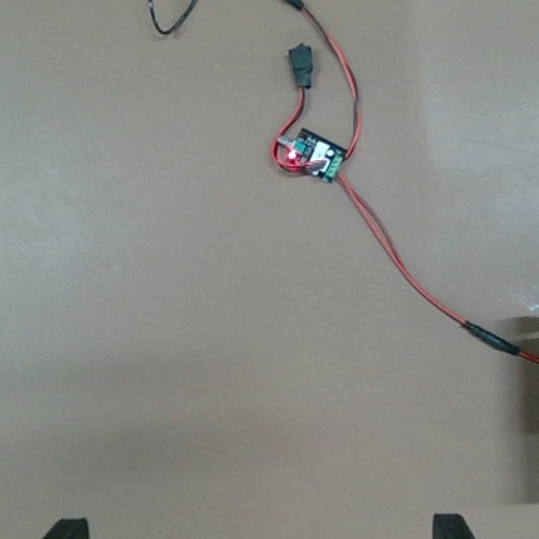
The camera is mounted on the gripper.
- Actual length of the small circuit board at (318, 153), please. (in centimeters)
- 5.0cm
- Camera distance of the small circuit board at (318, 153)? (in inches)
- 21.7in
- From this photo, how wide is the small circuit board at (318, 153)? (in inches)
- 1.4in
